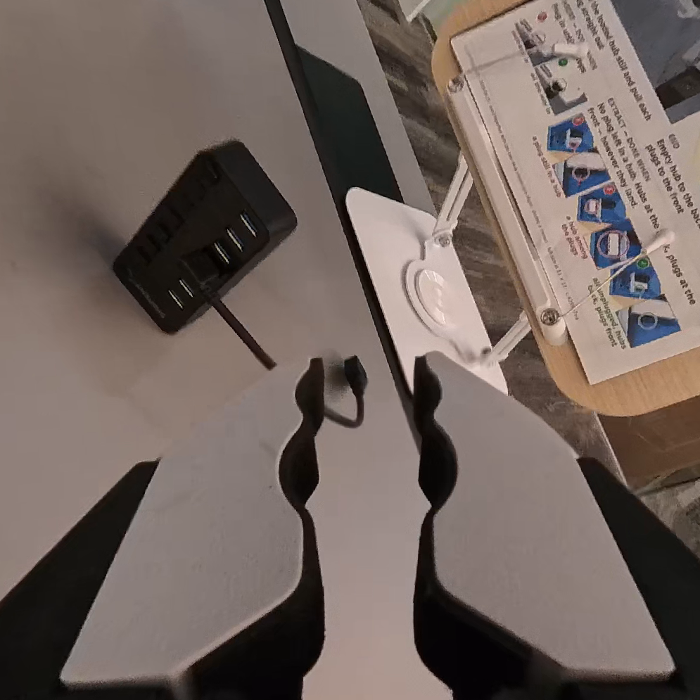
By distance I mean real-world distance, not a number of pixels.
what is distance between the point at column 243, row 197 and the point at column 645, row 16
Approx. 32.6 cm
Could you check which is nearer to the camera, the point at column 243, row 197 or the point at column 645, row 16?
The point at column 243, row 197
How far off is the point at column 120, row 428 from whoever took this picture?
Approx. 28.8 cm
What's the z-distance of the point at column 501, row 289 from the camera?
Approx. 256.0 cm
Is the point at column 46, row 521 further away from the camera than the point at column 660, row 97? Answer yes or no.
No
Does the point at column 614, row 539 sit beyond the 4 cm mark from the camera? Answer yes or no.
Yes
